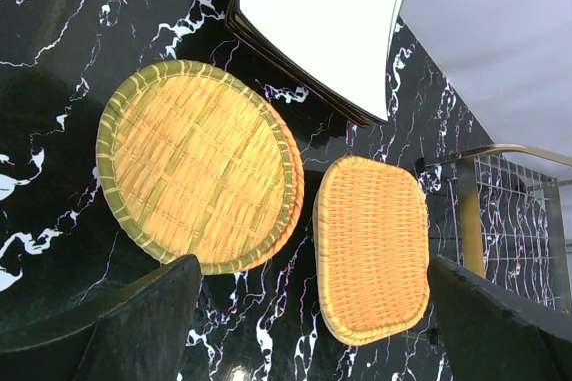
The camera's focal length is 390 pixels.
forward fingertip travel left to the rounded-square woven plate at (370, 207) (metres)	0.226
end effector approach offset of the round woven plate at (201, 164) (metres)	0.164
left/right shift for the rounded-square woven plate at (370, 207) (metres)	0.059 to the right
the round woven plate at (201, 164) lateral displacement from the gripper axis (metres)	0.102 to the left
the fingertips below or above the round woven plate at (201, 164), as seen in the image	below
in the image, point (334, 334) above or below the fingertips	below
